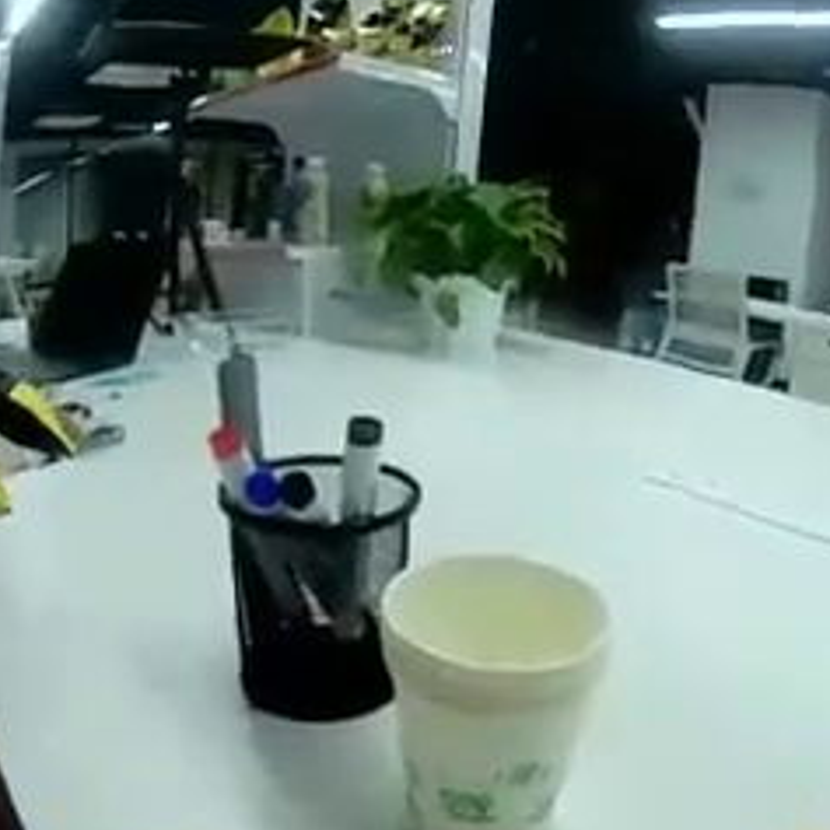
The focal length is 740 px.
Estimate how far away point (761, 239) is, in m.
5.487
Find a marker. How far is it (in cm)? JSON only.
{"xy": [362, 453], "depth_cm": 27.4}
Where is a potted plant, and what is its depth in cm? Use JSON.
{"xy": [464, 239], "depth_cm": 108.8}
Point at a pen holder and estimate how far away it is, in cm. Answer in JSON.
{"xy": [313, 576], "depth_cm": 28.5}
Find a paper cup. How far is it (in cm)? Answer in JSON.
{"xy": [495, 642], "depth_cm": 24.2}
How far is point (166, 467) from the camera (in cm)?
60.9
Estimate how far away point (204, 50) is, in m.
1.117
